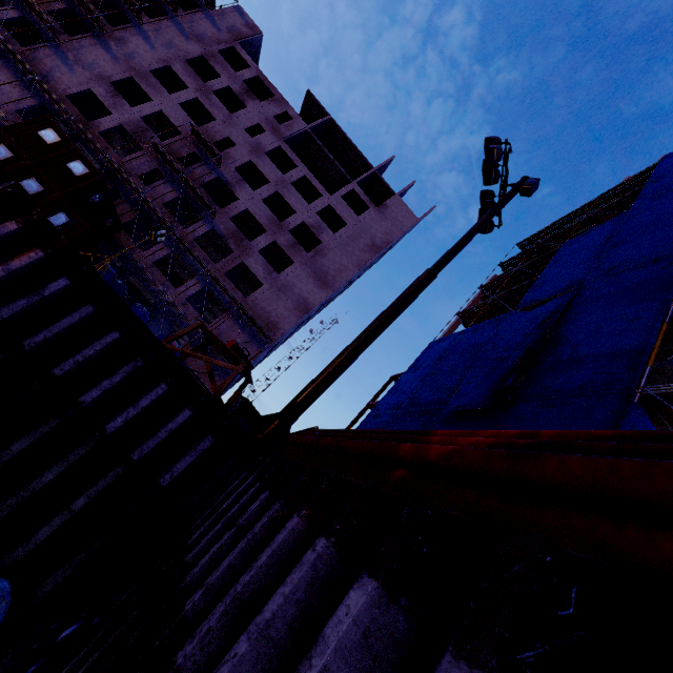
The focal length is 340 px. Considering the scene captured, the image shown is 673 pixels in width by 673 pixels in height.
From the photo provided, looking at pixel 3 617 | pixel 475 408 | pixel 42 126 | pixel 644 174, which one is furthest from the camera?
pixel 644 174

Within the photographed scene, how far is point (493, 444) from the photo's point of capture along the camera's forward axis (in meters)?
1.69

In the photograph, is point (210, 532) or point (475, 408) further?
point (475, 408)

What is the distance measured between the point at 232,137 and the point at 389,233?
19.0 m

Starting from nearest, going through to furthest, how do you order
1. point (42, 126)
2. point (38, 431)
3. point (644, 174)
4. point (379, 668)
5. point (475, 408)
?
point (379, 668)
point (38, 431)
point (475, 408)
point (42, 126)
point (644, 174)

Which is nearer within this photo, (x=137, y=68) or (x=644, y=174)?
(x=644, y=174)

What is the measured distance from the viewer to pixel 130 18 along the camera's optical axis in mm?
33000

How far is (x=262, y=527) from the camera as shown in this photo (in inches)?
96.0

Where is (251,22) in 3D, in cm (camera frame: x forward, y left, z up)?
(3859, 971, 3600)

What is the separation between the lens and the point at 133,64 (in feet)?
105

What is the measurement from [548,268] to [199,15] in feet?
144

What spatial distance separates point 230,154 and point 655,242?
3371cm

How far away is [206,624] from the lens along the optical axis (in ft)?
6.00

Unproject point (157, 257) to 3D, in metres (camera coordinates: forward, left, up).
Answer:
(28.30, 15.08, 6.68)

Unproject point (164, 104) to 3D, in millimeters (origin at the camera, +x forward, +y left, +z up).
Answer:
(32031, 16366, 22072)

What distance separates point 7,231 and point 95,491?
3.69m

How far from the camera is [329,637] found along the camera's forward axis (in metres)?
1.14

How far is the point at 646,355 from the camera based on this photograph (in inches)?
383

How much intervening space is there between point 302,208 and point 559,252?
2351cm

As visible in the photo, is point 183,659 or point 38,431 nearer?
point 183,659

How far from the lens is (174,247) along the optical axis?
29.0 meters

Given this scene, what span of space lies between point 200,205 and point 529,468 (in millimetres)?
34683

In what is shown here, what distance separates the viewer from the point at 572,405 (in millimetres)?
10219
